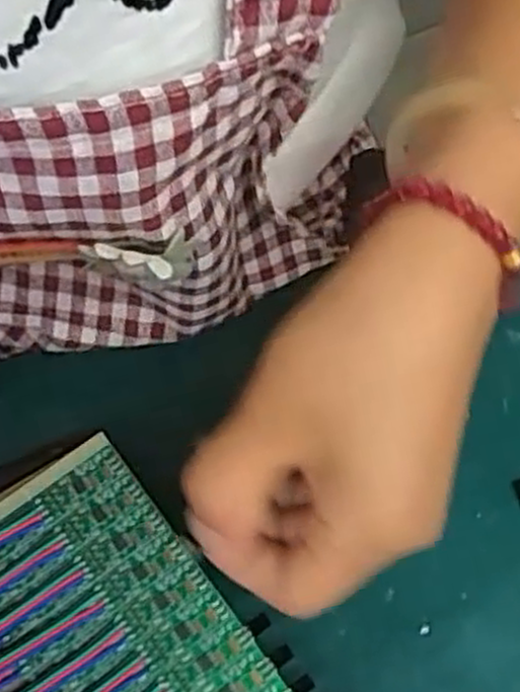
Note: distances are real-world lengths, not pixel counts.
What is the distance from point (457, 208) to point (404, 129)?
0.189 ft

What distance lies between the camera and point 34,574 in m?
0.26

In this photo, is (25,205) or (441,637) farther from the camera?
(441,637)

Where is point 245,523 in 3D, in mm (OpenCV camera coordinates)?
(-4, 51, 224)

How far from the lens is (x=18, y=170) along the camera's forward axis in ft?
0.69

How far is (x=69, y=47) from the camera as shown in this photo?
0.629ft

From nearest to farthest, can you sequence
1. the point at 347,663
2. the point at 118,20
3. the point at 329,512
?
the point at 118,20
the point at 329,512
the point at 347,663

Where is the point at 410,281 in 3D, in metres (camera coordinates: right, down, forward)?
(0.040, -0.017, 0.218)

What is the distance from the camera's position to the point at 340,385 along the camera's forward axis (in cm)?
21.1

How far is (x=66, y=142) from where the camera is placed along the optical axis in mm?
203

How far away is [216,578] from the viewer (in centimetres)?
25.8

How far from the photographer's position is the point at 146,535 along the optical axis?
0.26 meters

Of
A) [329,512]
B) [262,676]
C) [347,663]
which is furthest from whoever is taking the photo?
[347,663]

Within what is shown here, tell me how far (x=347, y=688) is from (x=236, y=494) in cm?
10.4

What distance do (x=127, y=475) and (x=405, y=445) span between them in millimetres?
103

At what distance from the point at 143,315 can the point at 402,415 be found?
0.424 ft

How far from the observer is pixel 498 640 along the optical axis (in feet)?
0.91

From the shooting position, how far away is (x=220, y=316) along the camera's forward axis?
308 mm

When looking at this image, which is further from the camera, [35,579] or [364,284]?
[35,579]

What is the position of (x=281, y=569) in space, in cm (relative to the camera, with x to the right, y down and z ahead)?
(0.6, 6.7, 23.2)

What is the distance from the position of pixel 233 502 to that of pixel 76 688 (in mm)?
86

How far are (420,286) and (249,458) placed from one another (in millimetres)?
65

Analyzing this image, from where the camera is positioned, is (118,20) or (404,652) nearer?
(118,20)
